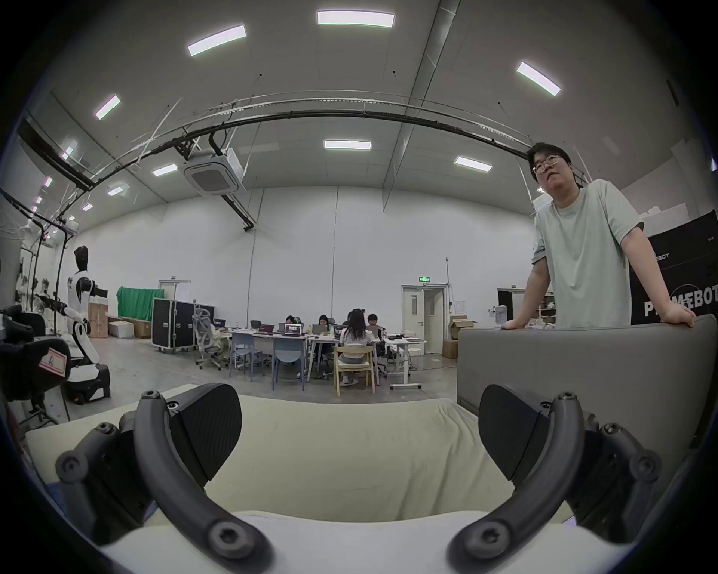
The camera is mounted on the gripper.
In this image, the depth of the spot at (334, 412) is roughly 1162 millimetres.
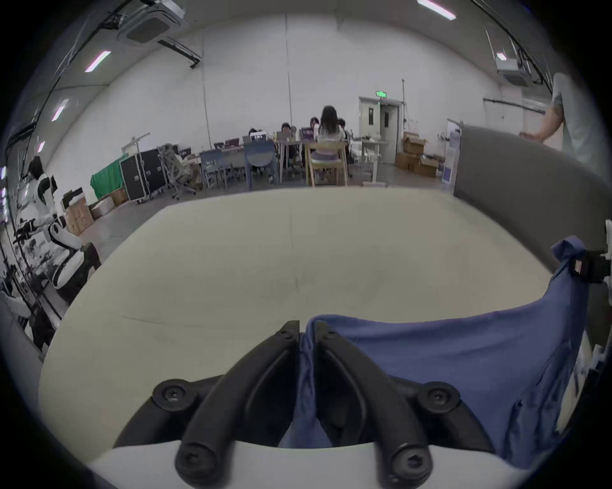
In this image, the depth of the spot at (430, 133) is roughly 4673 millimetres.
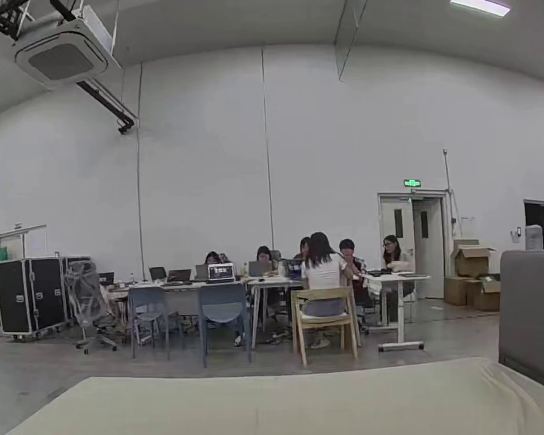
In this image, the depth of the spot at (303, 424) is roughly 867 millimetres.
